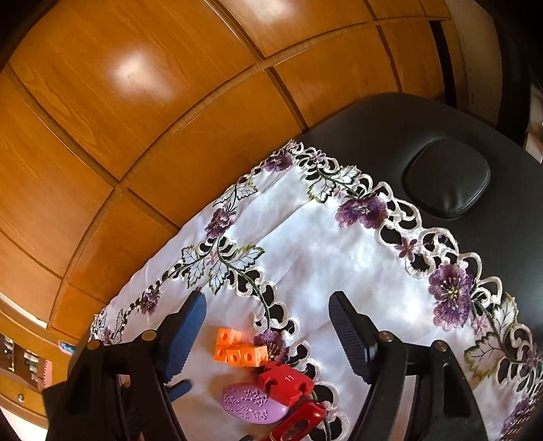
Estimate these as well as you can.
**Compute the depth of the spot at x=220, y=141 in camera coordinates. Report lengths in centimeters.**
38.3 centimeters.

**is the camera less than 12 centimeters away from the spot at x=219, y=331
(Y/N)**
N.

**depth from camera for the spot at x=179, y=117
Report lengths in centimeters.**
32.2 centimeters.

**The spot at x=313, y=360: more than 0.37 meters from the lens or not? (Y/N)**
N.

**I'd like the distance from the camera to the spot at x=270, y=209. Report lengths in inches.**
11.8 inches.

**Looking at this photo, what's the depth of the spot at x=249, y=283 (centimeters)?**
25.2 centimeters.

